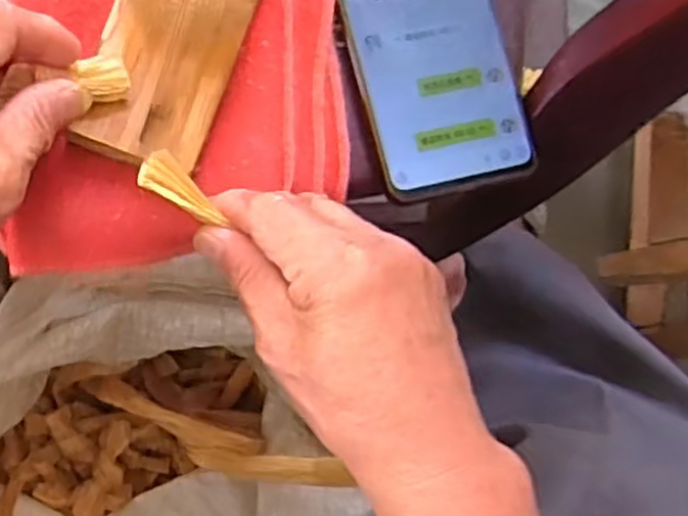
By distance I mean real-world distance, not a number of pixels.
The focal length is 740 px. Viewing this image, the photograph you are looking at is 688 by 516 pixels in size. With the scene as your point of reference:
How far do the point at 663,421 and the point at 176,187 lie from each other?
10.87 inches

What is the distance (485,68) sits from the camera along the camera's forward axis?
0.401 m

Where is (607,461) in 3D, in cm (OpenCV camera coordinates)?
(12.4, 10.1, 38.9)

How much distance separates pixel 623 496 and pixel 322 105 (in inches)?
9.24

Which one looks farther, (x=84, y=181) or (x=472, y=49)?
(x=472, y=49)

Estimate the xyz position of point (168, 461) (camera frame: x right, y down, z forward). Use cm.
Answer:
(-15.7, 18.2, 63.1)

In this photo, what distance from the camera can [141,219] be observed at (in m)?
0.340

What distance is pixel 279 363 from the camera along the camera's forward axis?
0.288 metres

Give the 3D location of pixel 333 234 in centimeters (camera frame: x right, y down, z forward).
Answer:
(-0.6, -0.8, 28.2)

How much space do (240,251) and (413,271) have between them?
7.0cm

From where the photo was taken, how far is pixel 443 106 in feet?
1.283

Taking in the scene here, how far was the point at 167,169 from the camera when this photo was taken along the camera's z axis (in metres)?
0.303

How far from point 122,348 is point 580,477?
297 millimetres

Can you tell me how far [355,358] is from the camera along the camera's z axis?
0.271m

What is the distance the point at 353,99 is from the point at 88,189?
0.447 ft

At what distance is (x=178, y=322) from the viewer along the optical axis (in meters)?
0.495

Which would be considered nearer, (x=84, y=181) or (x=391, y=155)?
(x=84, y=181)

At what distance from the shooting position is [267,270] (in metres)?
0.303

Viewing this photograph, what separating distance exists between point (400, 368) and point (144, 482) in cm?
44.0

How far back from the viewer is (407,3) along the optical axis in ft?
1.303
